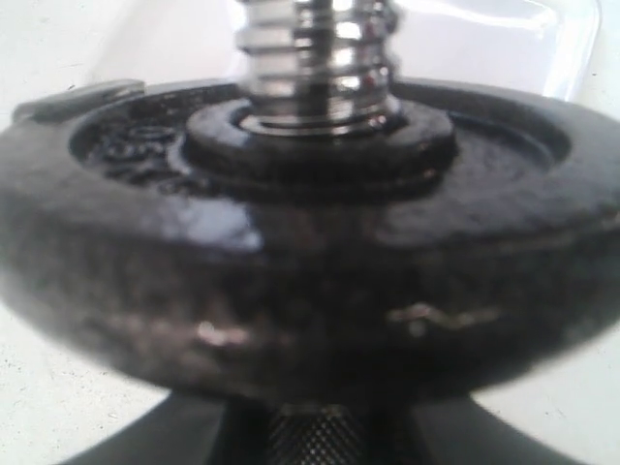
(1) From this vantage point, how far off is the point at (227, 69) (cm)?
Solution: 28.6 cm
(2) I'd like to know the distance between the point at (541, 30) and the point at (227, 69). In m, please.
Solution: 0.187 m
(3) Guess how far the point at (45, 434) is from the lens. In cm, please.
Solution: 22.5 cm
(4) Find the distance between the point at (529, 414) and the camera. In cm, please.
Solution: 20.7 cm
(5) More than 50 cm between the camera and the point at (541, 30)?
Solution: no
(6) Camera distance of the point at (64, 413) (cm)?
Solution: 22.8 cm
